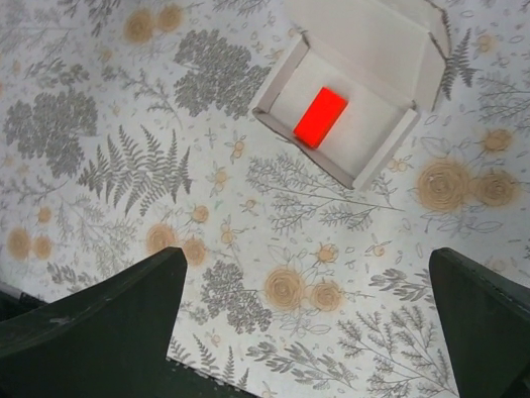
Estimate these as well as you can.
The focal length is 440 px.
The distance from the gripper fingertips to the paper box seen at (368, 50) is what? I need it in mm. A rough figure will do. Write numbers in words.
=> two hundred thirty-six millimetres
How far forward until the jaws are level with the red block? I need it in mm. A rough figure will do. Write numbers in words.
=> two hundred twenty-five millimetres
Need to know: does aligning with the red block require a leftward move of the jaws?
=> nope
